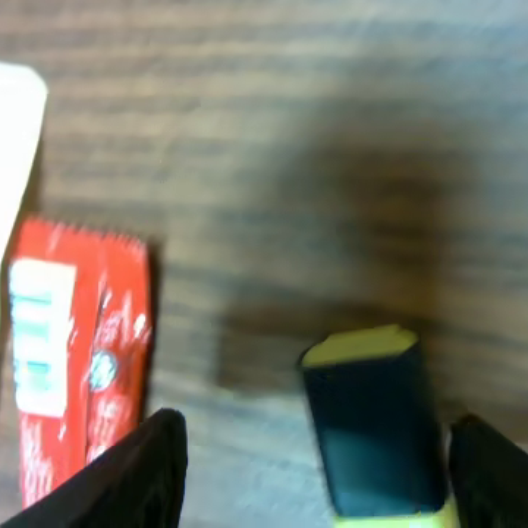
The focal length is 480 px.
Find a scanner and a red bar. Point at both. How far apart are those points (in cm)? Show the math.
Scanner: at (371, 427), depth: about 8.8 cm
Red bar: at (79, 368), depth: about 10.5 cm
Gap in the image plane: about 6.3 cm
Depth gap = 10.5 - 8.8 = 1.7 cm
Total distance = sqrt(gap in the image plane^2 + depth gap^2) = sqrt(6.3^2 + 1.7^2) = 6.5 cm
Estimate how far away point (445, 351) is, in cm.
10.0
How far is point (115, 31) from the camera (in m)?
0.101
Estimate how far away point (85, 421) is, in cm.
10.6
